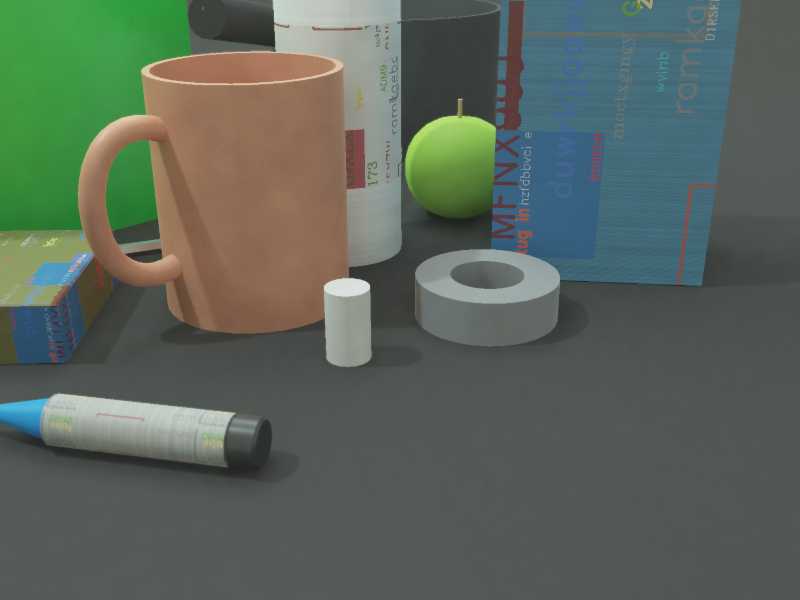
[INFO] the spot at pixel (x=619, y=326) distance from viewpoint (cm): 39.0
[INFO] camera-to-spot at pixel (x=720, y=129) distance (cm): 39.9
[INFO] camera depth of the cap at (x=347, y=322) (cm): 34.9
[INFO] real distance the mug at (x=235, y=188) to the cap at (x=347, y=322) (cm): 7.0
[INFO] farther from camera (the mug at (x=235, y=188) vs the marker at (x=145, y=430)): mug
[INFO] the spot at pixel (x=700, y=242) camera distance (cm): 42.0
